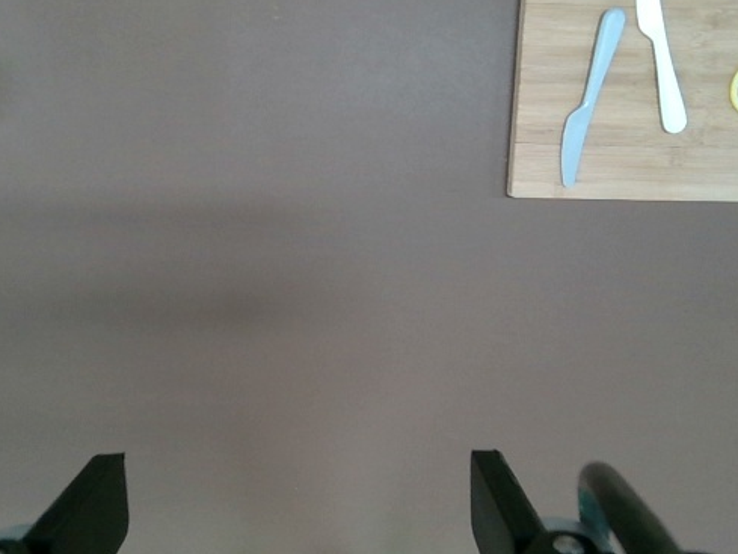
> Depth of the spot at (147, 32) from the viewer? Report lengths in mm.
About 547 millimetres.
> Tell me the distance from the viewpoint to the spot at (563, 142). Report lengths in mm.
About 593 millimetres.
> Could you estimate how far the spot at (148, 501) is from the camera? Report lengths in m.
About 0.671 metres.
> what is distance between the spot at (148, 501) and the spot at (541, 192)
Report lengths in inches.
About 21.9 inches.
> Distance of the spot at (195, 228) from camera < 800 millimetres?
Yes.
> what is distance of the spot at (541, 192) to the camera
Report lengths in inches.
About 23.8 inches.
